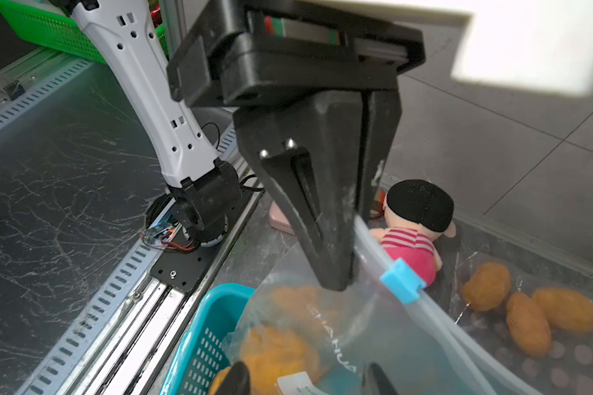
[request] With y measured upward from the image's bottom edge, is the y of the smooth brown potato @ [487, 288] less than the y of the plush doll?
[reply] Yes
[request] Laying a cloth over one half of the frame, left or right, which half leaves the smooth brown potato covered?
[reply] Right
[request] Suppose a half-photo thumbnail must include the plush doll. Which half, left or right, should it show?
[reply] Right
